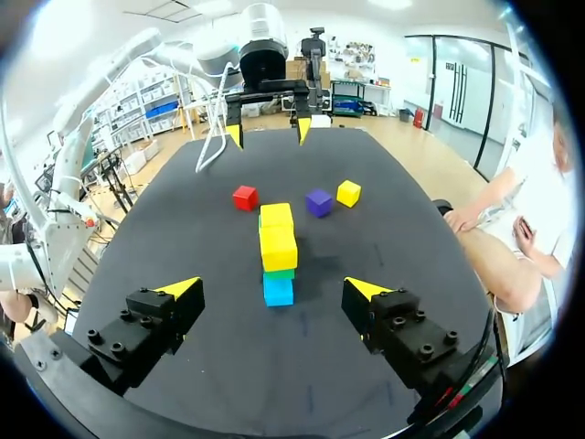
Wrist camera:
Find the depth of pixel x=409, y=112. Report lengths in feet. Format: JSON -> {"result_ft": 11.0}
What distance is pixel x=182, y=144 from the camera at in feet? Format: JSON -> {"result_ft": 9.5}
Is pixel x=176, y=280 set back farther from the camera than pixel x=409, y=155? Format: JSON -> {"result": false}
